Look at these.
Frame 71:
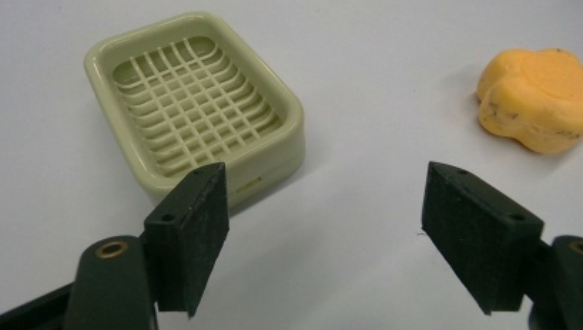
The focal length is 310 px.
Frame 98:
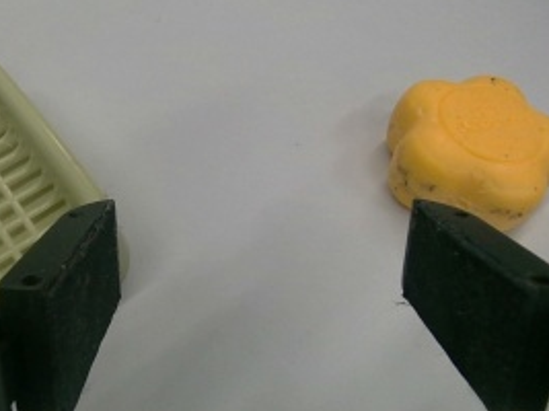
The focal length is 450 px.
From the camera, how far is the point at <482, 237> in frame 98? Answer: 3.4 inches
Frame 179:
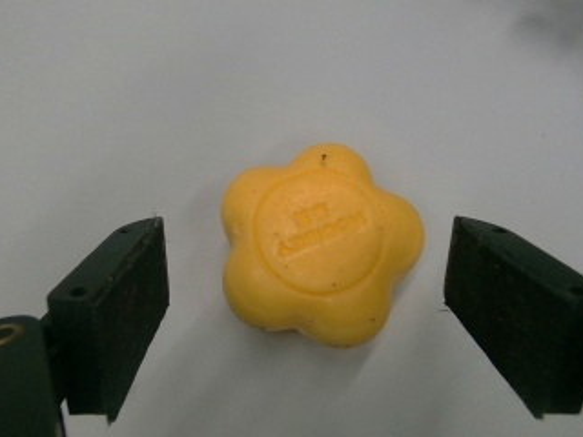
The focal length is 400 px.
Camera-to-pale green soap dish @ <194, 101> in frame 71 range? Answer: 6.9 inches
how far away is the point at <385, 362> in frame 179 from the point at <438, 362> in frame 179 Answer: 0.7 inches
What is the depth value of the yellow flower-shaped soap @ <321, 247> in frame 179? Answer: 4.5 inches
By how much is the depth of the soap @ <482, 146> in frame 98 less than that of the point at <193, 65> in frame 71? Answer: 1.1 inches
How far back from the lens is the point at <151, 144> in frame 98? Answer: 7.6 inches
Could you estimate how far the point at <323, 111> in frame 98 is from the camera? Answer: 8.5 inches
